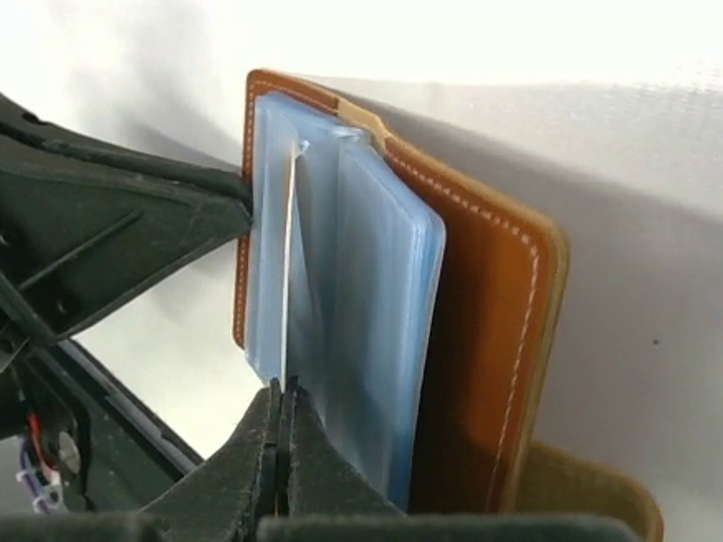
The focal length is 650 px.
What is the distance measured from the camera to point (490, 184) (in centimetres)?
16.5

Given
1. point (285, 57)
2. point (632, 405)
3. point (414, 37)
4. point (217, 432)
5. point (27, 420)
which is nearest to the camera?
point (632, 405)

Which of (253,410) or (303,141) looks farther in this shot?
(303,141)

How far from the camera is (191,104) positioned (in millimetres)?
248

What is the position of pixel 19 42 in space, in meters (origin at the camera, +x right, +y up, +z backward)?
(-0.189, 0.127, -0.353)

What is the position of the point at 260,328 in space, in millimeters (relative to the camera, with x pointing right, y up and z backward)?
(-35, -20, -220)

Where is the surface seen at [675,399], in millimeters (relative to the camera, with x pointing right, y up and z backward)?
(68, -28, -143)

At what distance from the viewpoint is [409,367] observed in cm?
12.9

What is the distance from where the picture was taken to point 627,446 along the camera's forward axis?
6.00 inches

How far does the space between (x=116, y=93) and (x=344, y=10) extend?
144mm

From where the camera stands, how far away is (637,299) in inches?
5.71

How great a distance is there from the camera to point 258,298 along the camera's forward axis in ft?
0.716

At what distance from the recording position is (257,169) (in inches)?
8.21

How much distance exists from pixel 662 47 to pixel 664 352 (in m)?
0.062

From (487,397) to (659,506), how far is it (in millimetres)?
56

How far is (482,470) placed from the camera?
0.435 feet

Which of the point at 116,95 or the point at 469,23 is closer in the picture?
the point at 469,23

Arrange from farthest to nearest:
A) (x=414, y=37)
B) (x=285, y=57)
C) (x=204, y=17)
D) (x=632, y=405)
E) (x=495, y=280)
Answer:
(x=204, y=17) → (x=285, y=57) → (x=414, y=37) → (x=632, y=405) → (x=495, y=280)

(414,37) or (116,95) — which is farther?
(116,95)

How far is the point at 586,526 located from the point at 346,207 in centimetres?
12.8

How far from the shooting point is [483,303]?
128mm

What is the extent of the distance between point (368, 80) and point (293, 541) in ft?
0.549

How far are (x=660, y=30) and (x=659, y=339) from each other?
0.062 m
